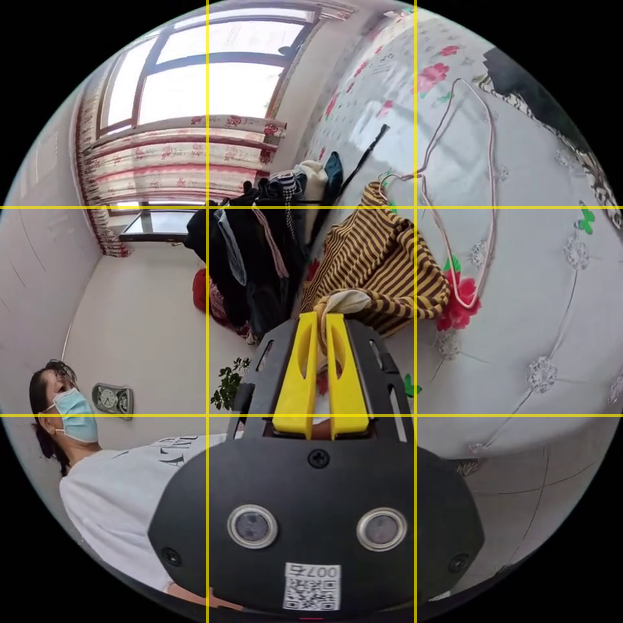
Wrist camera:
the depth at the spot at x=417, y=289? The depth is 240 mm.
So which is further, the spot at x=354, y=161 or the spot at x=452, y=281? Farther: the spot at x=354, y=161
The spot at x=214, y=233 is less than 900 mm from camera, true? Yes
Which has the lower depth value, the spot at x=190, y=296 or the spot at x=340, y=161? The spot at x=340, y=161 is nearer.
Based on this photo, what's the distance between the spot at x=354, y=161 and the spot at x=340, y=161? Roughly 127 mm.
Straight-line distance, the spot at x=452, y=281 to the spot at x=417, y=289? I'd say 56 mm.
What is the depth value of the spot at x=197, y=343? I'd estimate 1461 mm.
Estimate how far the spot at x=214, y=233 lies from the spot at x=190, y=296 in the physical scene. The distance is about 1381 mm.
